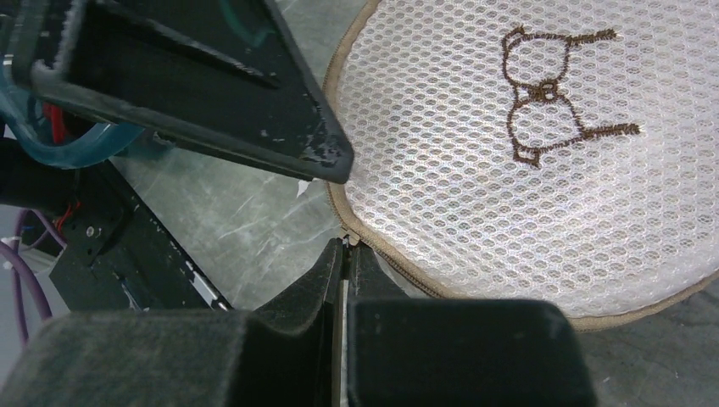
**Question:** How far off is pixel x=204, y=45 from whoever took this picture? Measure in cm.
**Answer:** 10.0cm

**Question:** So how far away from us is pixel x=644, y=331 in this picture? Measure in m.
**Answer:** 0.194m

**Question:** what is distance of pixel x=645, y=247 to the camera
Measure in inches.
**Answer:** 4.3in

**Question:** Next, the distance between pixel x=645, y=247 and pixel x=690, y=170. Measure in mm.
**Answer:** 28mm

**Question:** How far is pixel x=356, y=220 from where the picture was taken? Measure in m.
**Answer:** 0.133m

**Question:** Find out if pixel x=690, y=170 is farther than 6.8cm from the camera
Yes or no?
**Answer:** Yes

